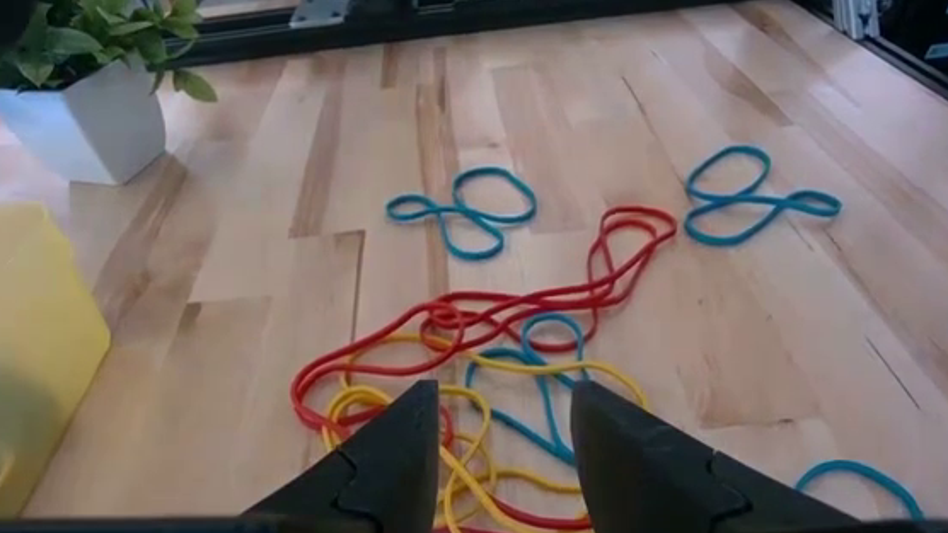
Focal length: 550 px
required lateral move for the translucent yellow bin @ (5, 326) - Left.
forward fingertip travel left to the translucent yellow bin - 3 inches.
